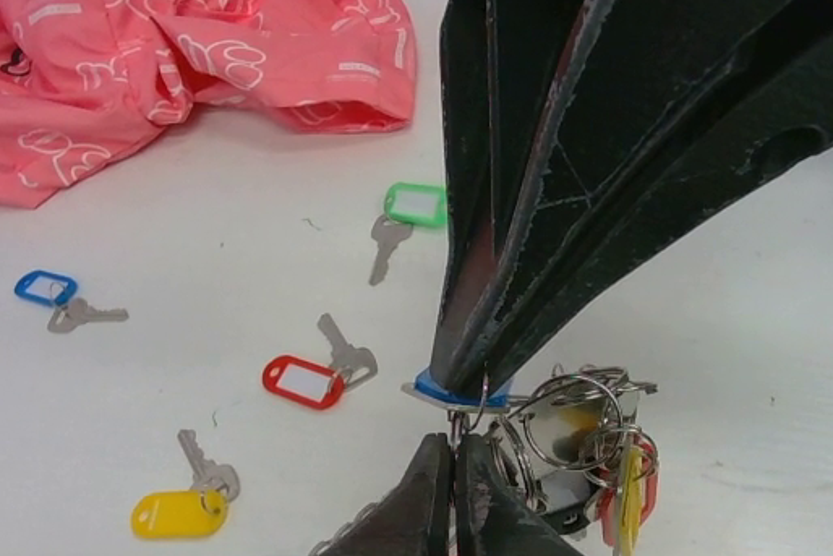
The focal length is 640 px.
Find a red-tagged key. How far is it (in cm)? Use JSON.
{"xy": [294, 378], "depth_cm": 32.4}
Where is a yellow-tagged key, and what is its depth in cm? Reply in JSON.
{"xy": [174, 513], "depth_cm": 29.3}
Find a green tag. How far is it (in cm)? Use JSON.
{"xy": [418, 205], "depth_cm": 36.6}
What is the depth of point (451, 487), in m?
0.113
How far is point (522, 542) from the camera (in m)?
0.085
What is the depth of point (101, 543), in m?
0.296
